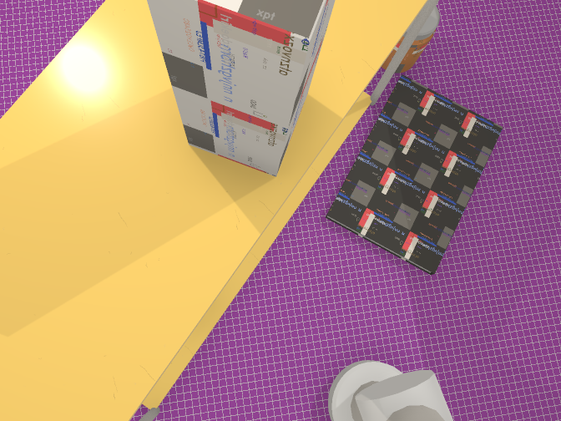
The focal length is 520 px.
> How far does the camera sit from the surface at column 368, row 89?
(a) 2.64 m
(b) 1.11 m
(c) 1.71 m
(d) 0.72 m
d
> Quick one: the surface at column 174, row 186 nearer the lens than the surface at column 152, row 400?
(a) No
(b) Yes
b
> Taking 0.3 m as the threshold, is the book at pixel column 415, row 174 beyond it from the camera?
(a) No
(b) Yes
b
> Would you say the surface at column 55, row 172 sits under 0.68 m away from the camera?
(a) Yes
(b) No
a
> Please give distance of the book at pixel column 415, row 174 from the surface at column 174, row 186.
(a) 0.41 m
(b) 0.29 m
a
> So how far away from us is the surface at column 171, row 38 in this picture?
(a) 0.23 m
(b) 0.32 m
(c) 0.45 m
a
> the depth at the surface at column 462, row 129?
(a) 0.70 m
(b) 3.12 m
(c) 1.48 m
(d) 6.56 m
a
